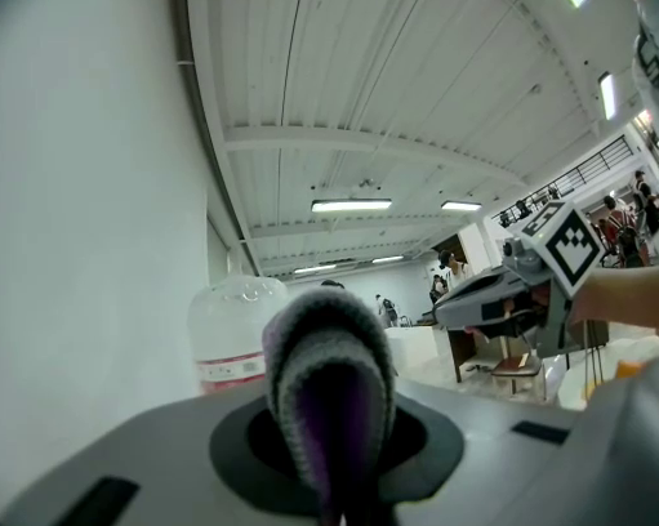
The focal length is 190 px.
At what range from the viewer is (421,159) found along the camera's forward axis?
2.021 m

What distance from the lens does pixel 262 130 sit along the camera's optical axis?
4.745 feet

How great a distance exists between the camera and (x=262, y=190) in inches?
89.82

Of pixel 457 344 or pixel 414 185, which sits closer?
pixel 457 344

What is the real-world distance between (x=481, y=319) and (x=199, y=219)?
1.564 meters

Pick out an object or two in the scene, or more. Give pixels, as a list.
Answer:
- cloth (328, 383)

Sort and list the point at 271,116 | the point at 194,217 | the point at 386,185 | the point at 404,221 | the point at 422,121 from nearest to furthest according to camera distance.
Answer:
the point at 194,217 < the point at 271,116 < the point at 422,121 < the point at 386,185 < the point at 404,221

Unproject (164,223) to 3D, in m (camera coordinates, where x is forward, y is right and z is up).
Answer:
(0.740, -0.759, 0.190)

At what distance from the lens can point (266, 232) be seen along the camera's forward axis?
3101mm

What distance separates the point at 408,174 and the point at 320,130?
156.5 centimetres

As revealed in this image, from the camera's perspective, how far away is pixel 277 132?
1482mm

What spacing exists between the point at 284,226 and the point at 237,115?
199.2 cm

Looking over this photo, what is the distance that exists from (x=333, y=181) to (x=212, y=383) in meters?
2.519

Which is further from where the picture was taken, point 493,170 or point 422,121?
point 493,170

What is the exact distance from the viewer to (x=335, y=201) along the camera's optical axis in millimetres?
2382

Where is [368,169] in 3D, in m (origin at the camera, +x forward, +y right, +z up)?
(2.351, 0.489, 1.207)

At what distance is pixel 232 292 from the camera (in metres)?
0.382

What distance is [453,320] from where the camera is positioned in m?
0.196
